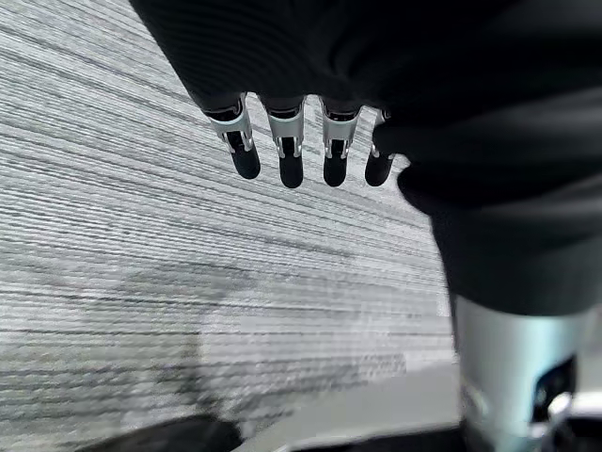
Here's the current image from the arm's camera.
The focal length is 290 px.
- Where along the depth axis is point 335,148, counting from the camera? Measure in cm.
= 16.4
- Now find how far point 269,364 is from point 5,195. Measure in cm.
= 28.8
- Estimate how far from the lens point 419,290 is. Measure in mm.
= 510
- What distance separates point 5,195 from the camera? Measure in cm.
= 25.5
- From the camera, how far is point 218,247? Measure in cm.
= 34.4
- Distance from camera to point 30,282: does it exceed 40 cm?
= No.
